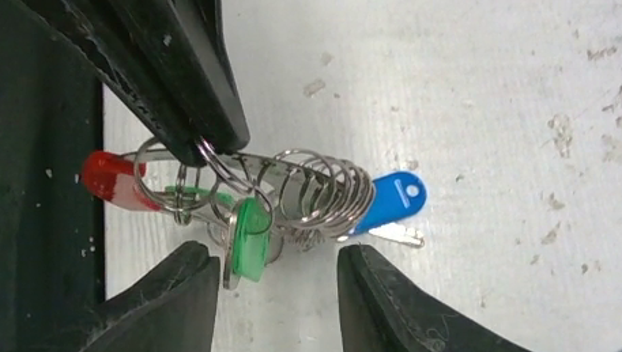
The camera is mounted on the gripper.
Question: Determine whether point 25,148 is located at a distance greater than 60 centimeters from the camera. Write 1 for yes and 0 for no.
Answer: 0

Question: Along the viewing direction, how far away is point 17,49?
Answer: 30.7 centimeters.

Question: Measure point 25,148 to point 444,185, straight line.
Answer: 20.9 centimeters.

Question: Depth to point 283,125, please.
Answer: 29.5 centimeters.

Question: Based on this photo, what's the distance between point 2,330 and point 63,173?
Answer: 8.0 centimeters.

